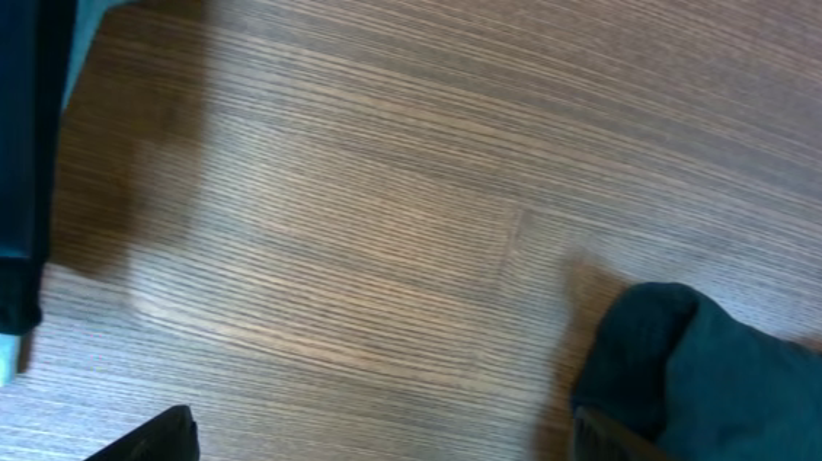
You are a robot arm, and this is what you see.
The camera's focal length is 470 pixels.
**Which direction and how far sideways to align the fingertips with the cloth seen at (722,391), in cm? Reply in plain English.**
The left/right displacement of the cloth seen at (722,391) relative to the tool tip is 16.8 centimeters to the right.

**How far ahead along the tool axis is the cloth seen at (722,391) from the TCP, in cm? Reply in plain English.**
The gripper's remaining advance to be level with the cloth seen at (722,391) is 11.2 centimeters.

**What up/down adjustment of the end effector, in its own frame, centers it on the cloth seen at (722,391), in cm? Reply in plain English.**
For the arm to point straight at the cloth seen at (722,391), its up/down shift in the end effector's frame is 8.9 centimeters down.

